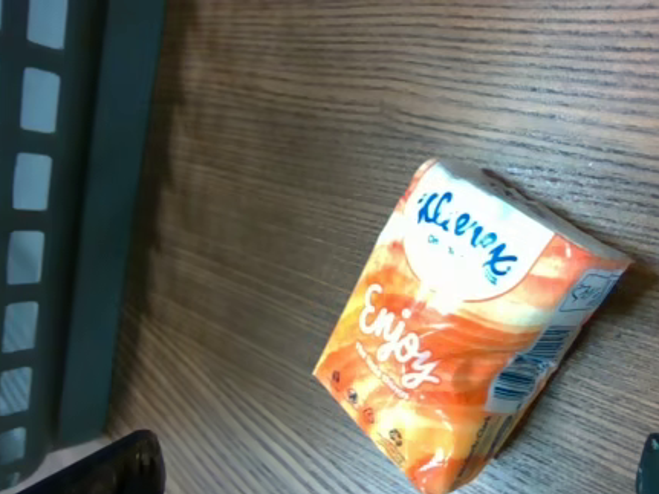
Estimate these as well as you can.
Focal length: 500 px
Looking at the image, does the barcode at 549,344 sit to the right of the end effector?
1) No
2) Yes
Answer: 2
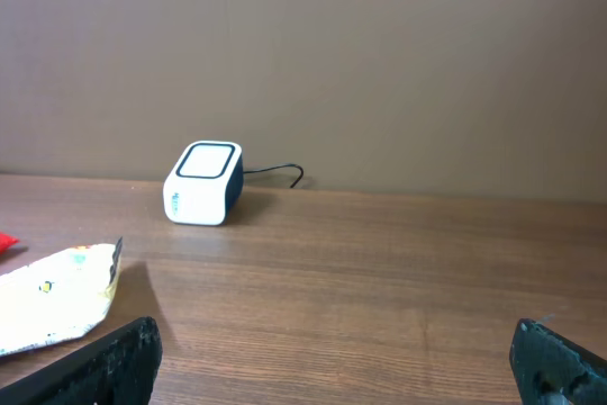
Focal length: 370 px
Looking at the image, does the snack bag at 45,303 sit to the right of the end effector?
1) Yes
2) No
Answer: 2
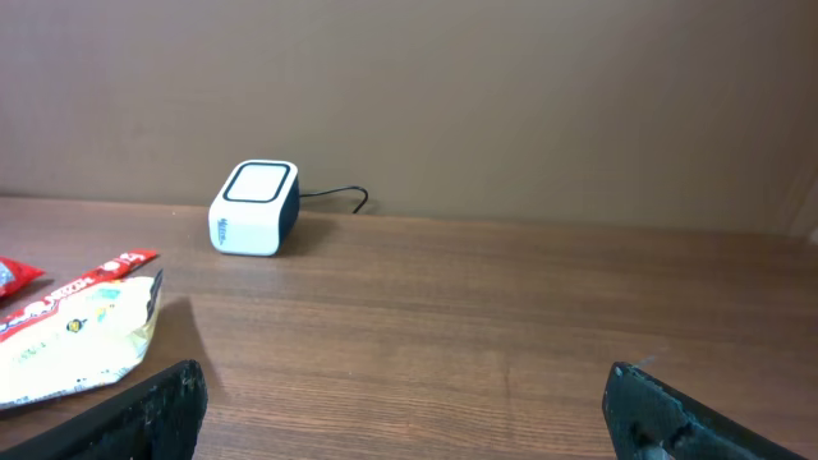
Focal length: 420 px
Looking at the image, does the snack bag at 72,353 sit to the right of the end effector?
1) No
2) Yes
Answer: 1
